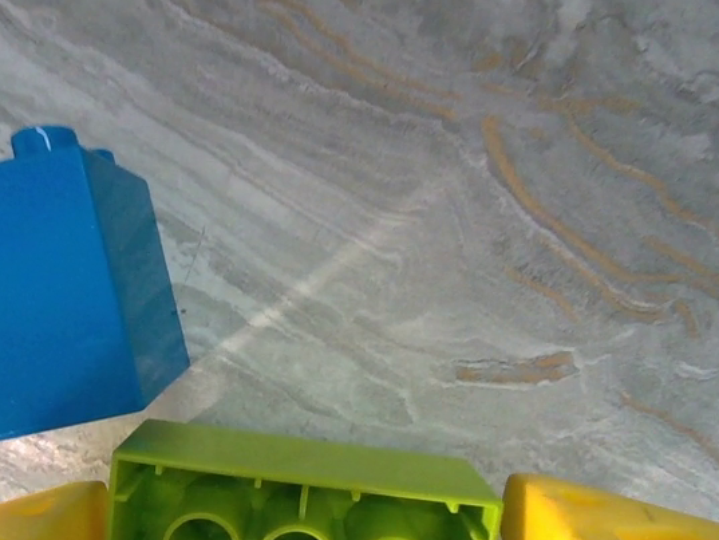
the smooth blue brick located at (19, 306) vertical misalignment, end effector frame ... 4 centimeters up
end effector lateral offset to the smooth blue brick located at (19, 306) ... 4 centimeters left
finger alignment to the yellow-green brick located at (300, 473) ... 0 centimeters left and 1 centimeter up
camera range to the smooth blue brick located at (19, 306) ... 7 centimeters
